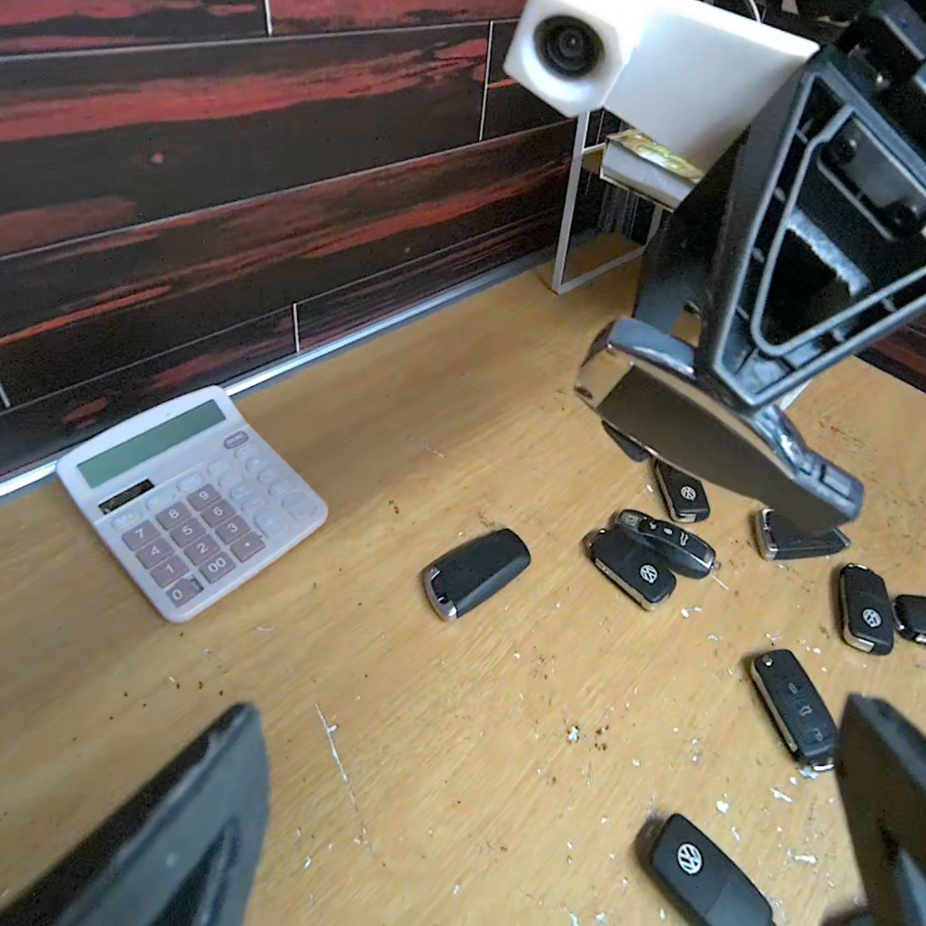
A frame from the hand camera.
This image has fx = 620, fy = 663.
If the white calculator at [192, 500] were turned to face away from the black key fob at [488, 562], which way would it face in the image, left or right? left
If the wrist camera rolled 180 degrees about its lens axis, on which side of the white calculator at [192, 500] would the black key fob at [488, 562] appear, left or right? left
